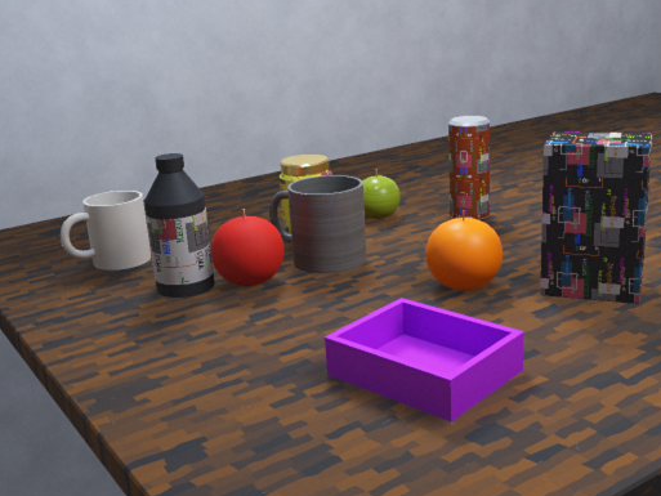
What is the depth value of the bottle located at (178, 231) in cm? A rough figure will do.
88 cm

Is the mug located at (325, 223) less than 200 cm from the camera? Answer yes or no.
yes

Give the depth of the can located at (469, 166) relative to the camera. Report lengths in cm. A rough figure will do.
107 cm

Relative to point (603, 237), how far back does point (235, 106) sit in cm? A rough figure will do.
57 cm

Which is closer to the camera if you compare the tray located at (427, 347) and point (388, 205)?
the tray located at (427, 347)

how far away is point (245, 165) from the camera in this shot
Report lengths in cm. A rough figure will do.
141 cm

